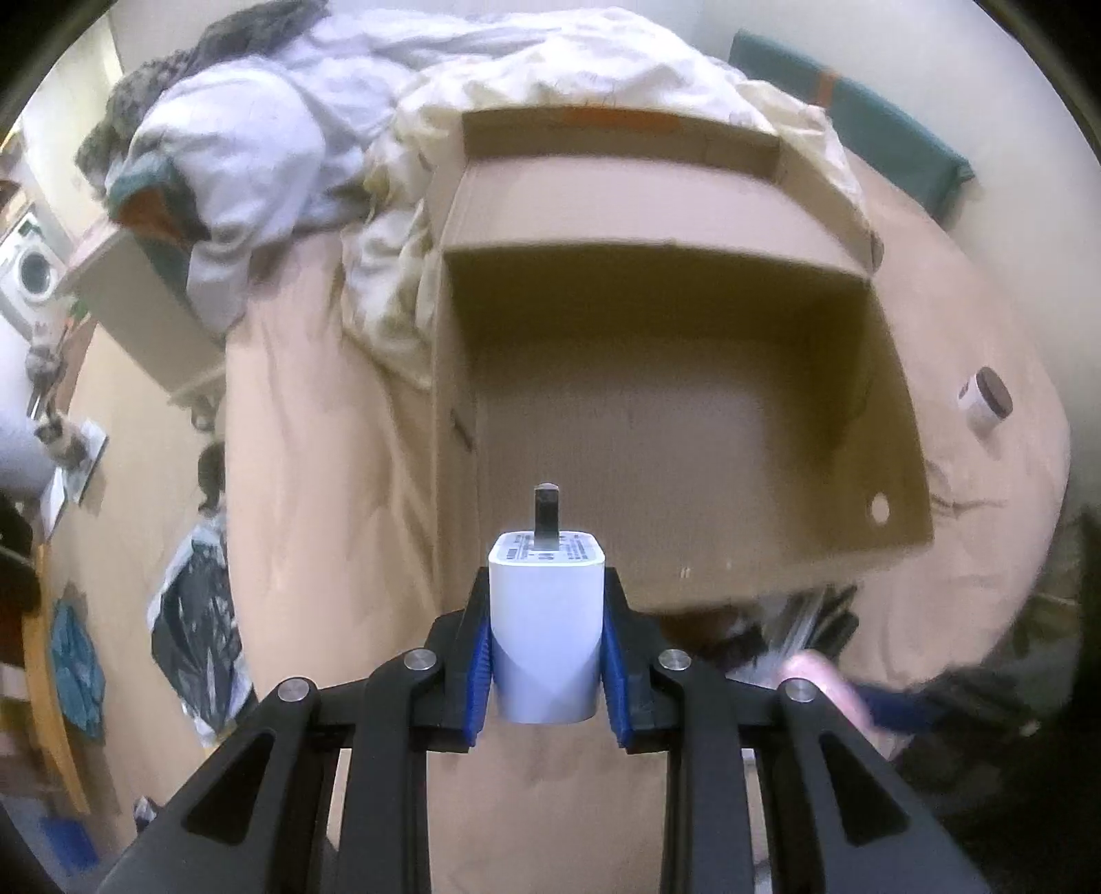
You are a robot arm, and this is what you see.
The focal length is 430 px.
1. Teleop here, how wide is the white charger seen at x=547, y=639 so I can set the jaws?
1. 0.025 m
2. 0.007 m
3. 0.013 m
1.
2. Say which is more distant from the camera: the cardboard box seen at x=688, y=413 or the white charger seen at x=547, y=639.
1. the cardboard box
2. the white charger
1.
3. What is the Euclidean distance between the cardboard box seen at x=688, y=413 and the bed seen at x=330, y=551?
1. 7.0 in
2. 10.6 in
2.
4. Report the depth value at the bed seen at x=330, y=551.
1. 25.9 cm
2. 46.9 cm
1.
